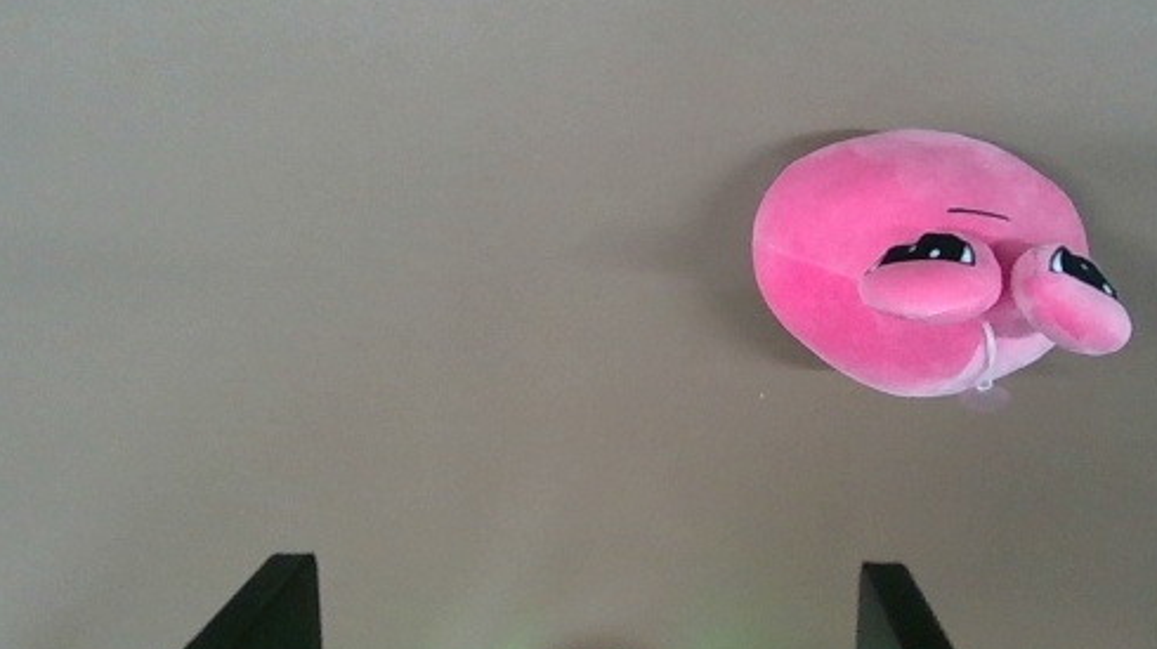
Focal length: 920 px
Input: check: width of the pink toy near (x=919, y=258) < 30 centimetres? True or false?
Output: true
